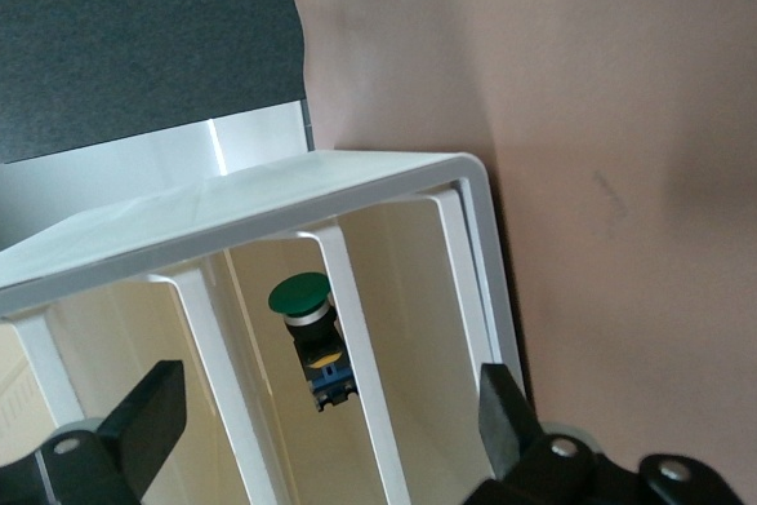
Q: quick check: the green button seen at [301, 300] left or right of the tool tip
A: left
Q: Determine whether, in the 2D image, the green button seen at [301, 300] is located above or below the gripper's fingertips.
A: above
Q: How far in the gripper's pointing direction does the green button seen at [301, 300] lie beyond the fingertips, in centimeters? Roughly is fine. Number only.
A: 13
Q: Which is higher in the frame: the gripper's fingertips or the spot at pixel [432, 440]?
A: the gripper's fingertips
